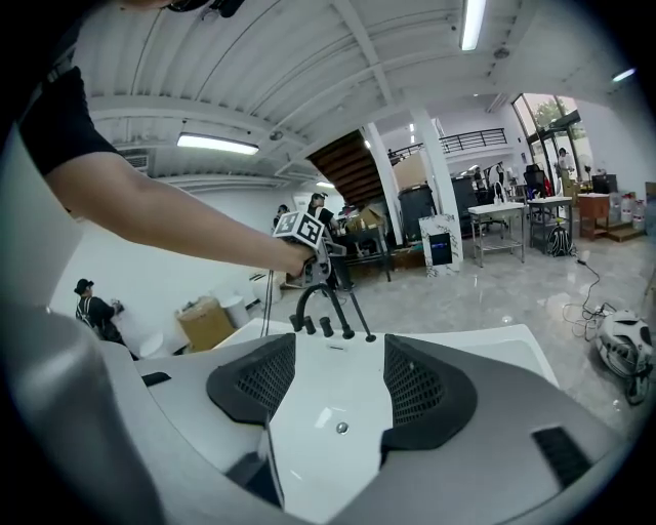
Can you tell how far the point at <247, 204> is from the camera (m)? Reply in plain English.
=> Roughly 3.16 metres.
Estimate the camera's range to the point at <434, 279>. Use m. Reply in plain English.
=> The point at <434, 279> sits about 1.95 metres away.
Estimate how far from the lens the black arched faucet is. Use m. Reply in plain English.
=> 0.45 metres or so.
